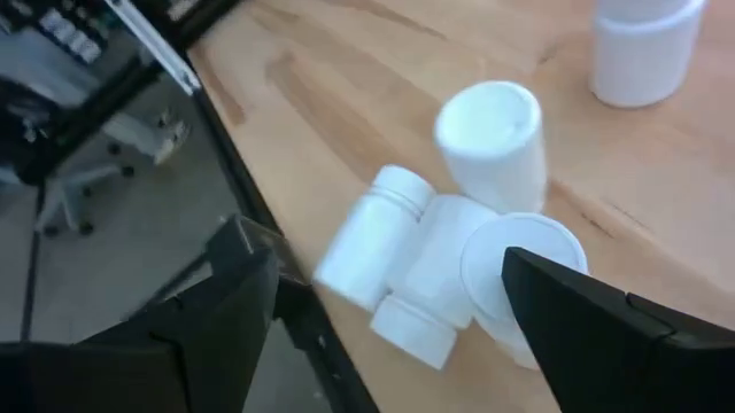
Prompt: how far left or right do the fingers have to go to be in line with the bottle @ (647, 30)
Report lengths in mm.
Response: Laterally, the bottle @ (647, 30) lies away from the gripper tips by 111 millimetres to the right.

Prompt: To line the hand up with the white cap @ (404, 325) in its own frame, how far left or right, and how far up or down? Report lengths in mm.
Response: The in-plane displacement from the gripper axis to the white cap @ (404, 325) amounts to 7 millimetres to the right and 48 millimetres down.

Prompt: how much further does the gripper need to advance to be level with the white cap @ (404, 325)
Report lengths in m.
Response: Depth-wise, along the approach, the white cap @ (404, 325) lies in front of the fingers by 0.036 metres.

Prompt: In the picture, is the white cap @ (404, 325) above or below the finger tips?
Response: The white cap @ (404, 325) appears below the finger tips in the picture.

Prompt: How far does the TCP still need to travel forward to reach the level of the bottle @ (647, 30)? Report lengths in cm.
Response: The remaining forward travel before the fingers are even with the bottle @ (647, 30) is 8.0 centimetres.

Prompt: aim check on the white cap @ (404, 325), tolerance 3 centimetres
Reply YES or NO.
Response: NO

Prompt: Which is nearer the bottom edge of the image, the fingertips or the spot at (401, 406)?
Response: The spot at (401, 406) is nearer the bottom of the image than the fingertips.

